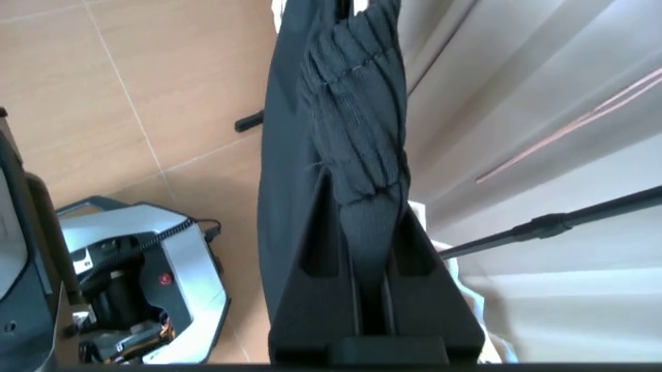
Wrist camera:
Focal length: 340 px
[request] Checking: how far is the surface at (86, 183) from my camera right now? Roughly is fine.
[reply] About 112 cm
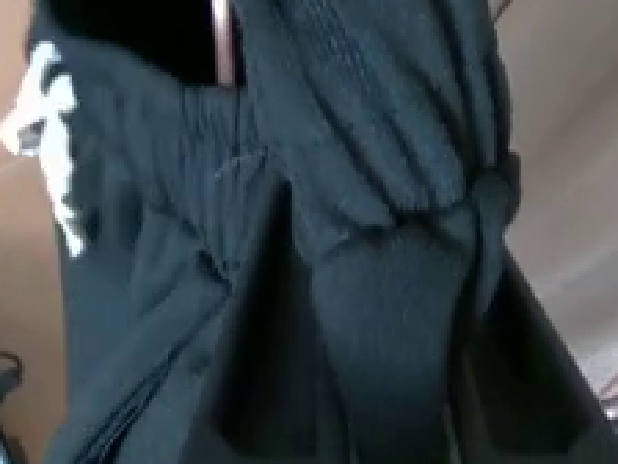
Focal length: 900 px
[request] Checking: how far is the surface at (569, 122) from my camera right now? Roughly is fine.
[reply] About 115 cm
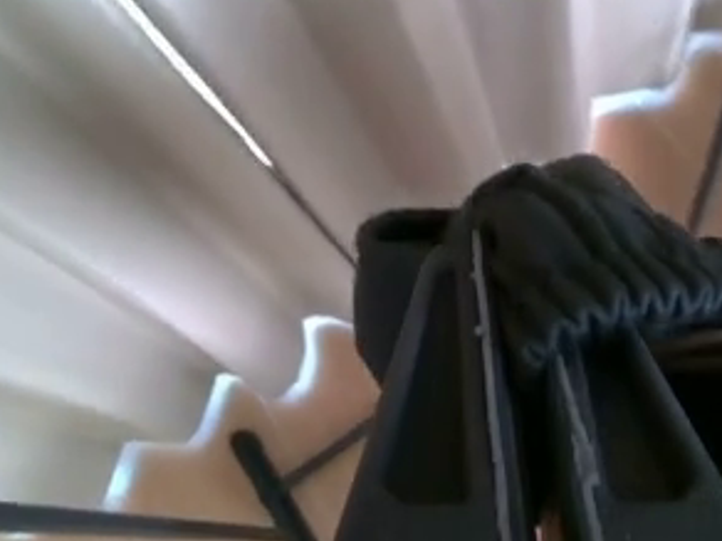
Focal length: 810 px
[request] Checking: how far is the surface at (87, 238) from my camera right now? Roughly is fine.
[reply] About 93 cm
